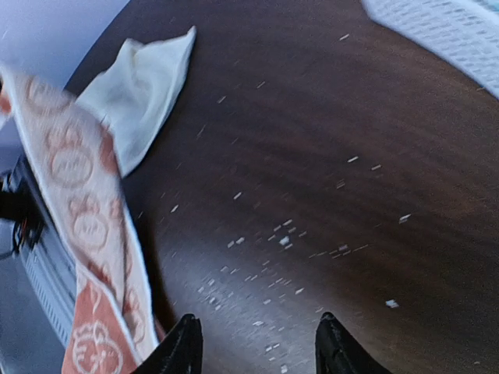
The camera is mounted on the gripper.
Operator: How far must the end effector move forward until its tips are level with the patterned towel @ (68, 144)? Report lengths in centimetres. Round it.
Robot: 15
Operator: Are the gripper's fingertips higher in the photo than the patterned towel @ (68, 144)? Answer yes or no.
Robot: No.
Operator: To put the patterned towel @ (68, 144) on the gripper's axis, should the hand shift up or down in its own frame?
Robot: up
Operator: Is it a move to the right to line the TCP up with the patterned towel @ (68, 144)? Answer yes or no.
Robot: No.
